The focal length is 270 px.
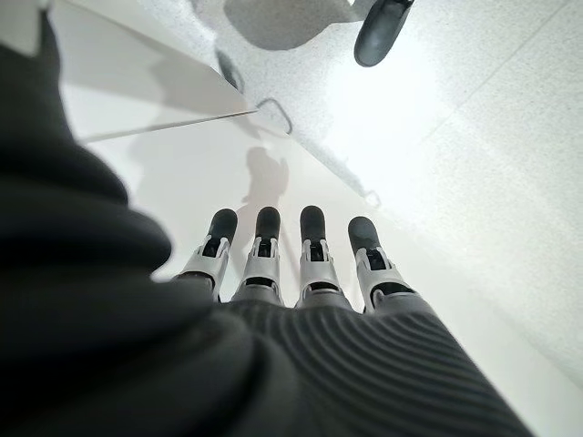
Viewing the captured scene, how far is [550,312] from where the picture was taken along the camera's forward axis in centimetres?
65.7

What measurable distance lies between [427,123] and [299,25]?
12.05 inches

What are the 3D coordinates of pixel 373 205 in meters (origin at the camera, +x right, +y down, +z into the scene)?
(0.238, -0.037, 0.619)

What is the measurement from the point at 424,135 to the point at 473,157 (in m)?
0.111

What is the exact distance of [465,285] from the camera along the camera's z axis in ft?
2.159

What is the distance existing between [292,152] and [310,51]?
0.208m

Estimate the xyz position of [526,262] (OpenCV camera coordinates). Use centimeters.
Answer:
(59.4, 9.5, 61.6)

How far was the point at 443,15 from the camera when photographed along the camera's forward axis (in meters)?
0.453

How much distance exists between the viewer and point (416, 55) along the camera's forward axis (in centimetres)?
48.4

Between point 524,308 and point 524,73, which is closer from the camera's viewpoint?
point 524,73

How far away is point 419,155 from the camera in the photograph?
557 millimetres

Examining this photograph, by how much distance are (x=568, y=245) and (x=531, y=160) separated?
0.759 ft

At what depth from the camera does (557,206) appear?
55.2cm

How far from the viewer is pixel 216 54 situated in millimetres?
530

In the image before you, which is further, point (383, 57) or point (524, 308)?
point (524, 308)

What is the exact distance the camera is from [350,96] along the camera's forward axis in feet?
1.735

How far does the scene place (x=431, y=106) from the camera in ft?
1.695

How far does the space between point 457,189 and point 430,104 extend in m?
0.192

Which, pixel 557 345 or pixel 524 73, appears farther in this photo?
pixel 557 345

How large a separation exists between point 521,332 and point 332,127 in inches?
28.83

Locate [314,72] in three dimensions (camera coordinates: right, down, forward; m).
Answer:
(0.088, -0.286, 0.519)
